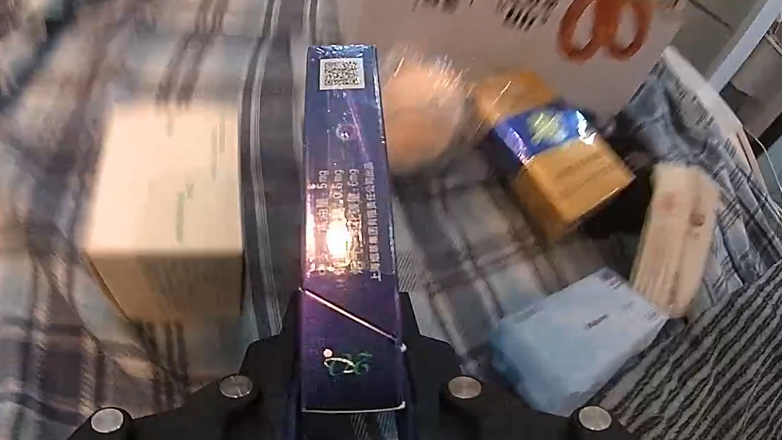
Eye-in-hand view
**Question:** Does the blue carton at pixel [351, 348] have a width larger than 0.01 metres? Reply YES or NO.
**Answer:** YES

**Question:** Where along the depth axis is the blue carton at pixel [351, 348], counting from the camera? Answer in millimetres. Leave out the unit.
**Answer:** 90

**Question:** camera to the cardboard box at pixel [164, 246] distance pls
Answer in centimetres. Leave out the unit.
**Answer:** 10

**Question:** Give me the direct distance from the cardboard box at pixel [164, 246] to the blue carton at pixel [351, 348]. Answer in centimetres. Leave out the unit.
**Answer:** 5

